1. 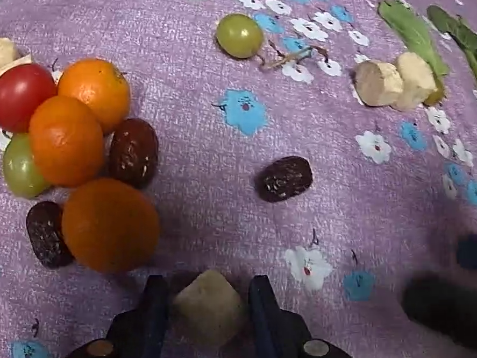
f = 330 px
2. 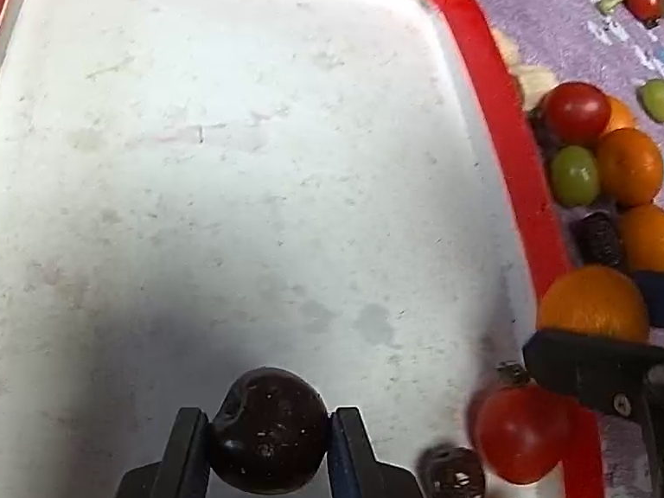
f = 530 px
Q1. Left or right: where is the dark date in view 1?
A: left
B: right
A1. A: left

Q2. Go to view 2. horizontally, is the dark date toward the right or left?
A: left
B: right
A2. B: right

